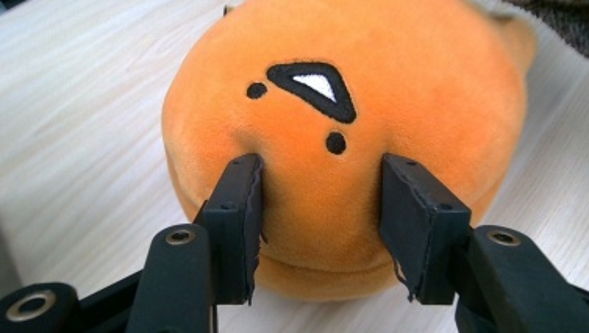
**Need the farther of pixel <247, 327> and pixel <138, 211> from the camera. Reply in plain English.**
I think pixel <138, 211>.

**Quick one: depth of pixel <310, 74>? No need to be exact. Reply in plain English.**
9cm, roughly.

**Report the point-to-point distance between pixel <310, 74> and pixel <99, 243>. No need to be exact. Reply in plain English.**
Straight line: 15cm.

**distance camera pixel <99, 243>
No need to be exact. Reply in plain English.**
Approximately 17cm.

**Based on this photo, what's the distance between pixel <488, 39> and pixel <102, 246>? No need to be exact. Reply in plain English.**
That's roughly 19cm.

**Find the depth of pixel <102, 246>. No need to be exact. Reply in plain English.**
Approximately 17cm.

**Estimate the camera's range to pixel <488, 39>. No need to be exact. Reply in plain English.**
The camera is 10cm from pixel <488, 39>.

